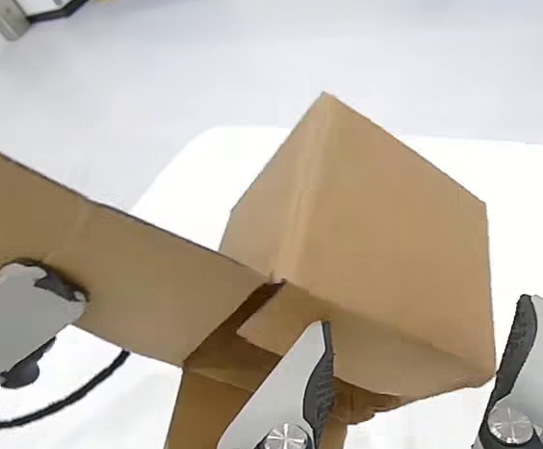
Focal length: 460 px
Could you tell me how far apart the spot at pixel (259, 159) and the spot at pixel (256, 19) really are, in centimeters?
It comes to 241.2 cm.
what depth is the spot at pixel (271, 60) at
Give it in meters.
Roughly 2.395 m from the viewpoint.
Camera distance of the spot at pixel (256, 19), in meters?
Around 2.834 m.
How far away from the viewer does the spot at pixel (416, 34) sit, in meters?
Approximately 2.034 m.
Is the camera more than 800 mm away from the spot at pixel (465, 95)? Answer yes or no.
Yes
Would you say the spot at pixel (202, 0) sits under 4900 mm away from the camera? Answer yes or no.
Yes
